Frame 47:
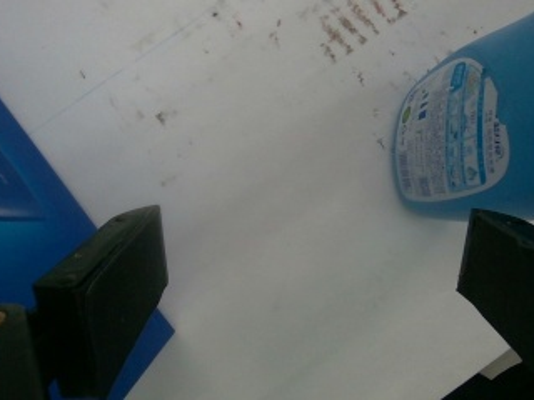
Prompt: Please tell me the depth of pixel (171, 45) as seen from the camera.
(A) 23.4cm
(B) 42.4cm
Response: (A) 23.4cm

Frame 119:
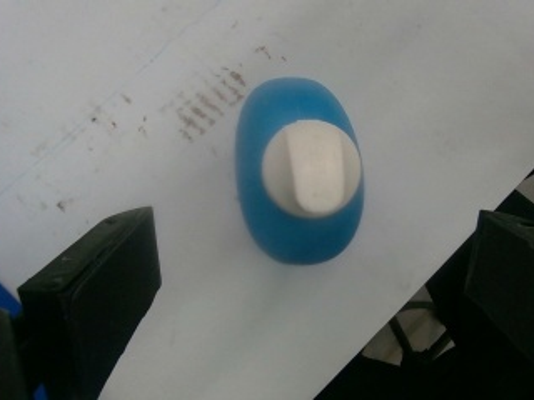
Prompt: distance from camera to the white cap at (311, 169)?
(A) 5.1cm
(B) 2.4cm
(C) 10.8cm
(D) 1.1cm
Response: (C) 10.8cm

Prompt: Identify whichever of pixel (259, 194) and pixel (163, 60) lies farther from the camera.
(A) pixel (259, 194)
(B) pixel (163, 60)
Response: (B) pixel (163, 60)

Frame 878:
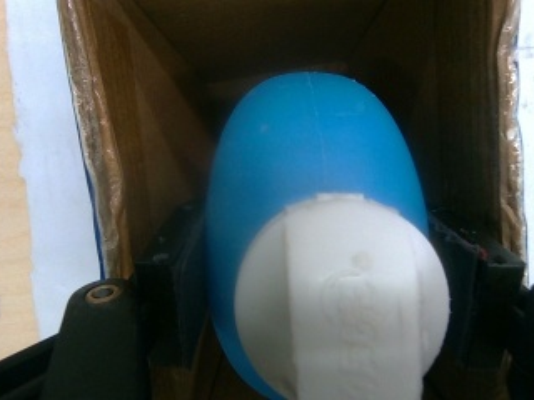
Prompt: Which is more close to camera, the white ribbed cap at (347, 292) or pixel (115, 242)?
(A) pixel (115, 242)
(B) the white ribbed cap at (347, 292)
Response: (B) the white ribbed cap at (347, 292)

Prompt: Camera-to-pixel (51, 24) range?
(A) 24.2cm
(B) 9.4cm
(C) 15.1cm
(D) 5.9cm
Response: (A) 24.2cm

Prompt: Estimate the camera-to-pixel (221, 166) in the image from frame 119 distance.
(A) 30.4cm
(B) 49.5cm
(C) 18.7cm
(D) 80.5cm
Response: (A) 30.4cm

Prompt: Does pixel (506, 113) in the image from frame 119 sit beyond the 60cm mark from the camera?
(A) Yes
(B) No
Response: (B) No

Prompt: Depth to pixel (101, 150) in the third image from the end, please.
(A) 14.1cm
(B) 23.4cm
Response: (B) 23.4cm

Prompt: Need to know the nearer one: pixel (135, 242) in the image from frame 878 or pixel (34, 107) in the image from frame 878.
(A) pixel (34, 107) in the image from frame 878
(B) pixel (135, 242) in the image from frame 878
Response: (B) pixel (135, 242) in the image from frame 878

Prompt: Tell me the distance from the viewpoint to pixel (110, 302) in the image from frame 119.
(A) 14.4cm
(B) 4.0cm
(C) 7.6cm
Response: (C) 7.6cm

